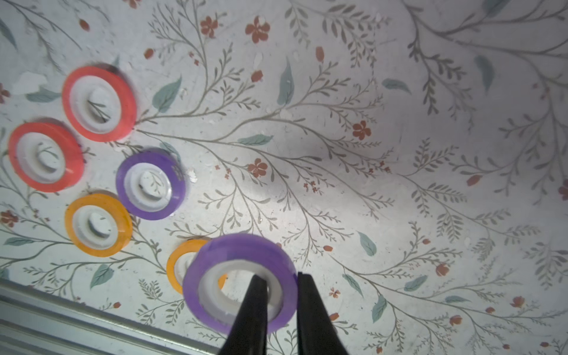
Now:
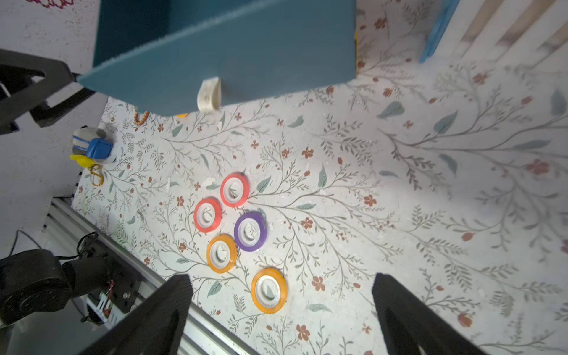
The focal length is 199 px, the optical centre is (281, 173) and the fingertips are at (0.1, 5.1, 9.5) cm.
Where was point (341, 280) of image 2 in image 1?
[308, 244]
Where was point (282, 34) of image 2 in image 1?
out of view
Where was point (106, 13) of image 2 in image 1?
out of view
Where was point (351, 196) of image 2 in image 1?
[332, 123]
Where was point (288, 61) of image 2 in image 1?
out of view
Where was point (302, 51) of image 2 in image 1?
out of view
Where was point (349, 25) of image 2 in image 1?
out of view
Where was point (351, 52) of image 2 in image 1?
out of view
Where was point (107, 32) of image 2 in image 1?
out of view
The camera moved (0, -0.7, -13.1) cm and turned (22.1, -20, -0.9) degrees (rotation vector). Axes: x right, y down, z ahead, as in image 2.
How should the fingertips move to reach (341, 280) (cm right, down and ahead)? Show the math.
Match in image 1: (308, 244)
Lens distortion: small
Without the rotation = (308, 244) rotated by (-22.1, 20, 0.9) degrees = (405, 373)
Disparity in y = 373 - 280 = 93 px
Pixels from centre = 373 - 173 = 200 px
Depth = (focal length * move down - pixels from centre * move ahead) / disparity = (199 * (-0.7) - 200 * (-13.1)) / 93 = (-139.3 - (-2620)) / 93 = 2480.7 / 93 = 26.7 cm
Right of the camera ≈ 8.1 cm
Down from the camera ≈ 13.4 cm
From the fingertips = (right, down, depth) - fingertips = (8.1, 13.4, 26.7) - (0.1, 5.1, 9.5) = (8.0, 8.3, 17.2) cm
If I closed now, would that point be between the fingertips? no
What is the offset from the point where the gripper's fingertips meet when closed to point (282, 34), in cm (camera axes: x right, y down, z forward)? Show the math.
Match in image 1: out of view, so can't triangulate
Estimated depth ≈ 9.8 cm
Right of the camera ≈ 0.0 cm
Down from the camera ≈ -6.4 cm
From the fingertips = (right, down, depth) - fingertips = (0.0, -6.4, 9.8) - (0.1, 5.1, 9.5) = (-0.1, -11.5, 0.3) cm
If I closed now, would that point be between the fingertips? no
